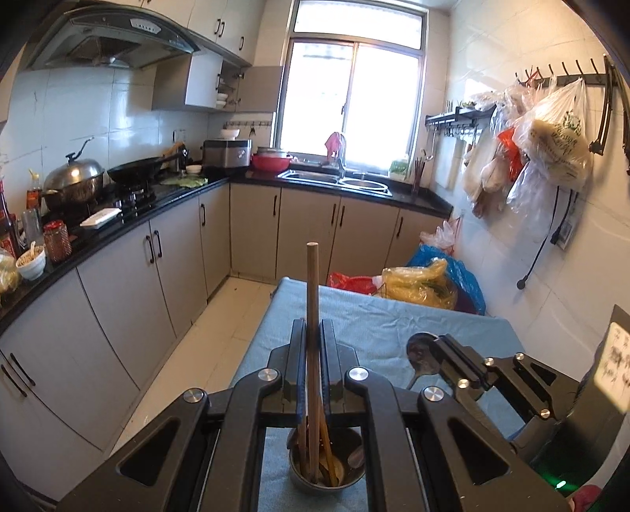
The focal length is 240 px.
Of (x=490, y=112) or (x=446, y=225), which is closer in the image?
(x=490, y=112)

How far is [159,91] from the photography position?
39.26 inches

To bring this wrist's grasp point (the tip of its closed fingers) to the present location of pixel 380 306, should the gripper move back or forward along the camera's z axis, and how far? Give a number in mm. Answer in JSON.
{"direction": "forward", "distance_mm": 443}

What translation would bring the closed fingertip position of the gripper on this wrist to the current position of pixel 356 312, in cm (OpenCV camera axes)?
(10.1, 7.8, 41.3)

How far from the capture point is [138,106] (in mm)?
940

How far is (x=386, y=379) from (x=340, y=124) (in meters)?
2.067

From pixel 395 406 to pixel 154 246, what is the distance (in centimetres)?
107.4

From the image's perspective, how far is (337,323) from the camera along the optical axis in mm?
507

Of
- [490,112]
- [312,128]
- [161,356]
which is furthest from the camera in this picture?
[312,128]

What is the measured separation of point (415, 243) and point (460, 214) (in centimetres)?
36.0

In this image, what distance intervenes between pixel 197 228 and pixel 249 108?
1204 mm

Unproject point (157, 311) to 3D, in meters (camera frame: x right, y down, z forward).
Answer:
(-0.729, 0.224, 0.951)

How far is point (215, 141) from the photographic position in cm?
128.7

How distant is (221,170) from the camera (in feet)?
4.562

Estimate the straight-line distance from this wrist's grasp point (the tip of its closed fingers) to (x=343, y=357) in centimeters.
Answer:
4.1

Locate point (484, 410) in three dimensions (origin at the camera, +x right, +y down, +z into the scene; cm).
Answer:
(33.0, 28.2, 31.4)

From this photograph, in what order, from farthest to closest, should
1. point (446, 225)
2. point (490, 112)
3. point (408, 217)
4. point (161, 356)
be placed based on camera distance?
1. point (408, 217)
2. point (446, 225)
3. point (161, 356)
4. point (490, 112)

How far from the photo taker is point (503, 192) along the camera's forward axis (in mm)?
749

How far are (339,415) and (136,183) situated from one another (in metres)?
1.279

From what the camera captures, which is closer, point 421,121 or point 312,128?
point 421,121

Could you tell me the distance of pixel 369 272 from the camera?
63.71 inches

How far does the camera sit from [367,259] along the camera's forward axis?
157.2cm

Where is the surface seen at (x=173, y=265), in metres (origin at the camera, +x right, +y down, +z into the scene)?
(-0.679, 0.006, 1.043)

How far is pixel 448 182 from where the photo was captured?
1332 mm

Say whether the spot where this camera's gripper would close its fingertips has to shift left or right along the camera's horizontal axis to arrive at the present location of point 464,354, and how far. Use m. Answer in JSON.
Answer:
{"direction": "right", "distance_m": 0.109}

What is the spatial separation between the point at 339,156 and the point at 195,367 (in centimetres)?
166.3

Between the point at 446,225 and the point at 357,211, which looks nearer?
the point at 446,225
